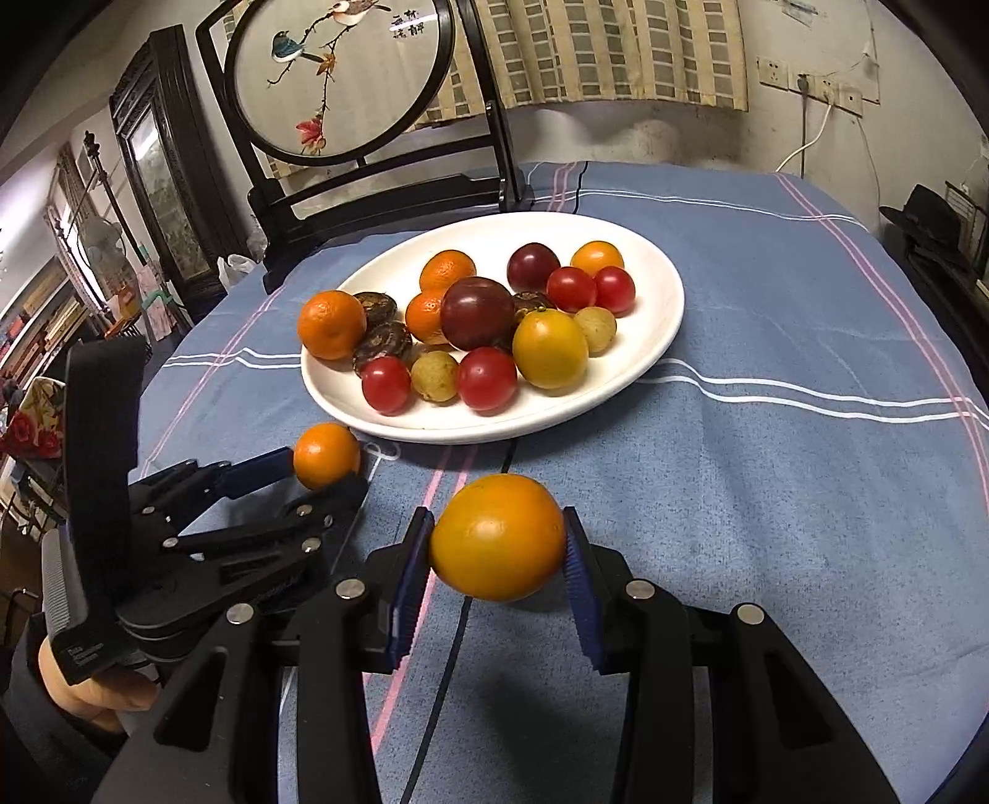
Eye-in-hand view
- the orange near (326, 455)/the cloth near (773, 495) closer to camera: The cloth.
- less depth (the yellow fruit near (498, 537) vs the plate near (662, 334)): The yellow fruit.
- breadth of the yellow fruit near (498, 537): 38 millimetres.
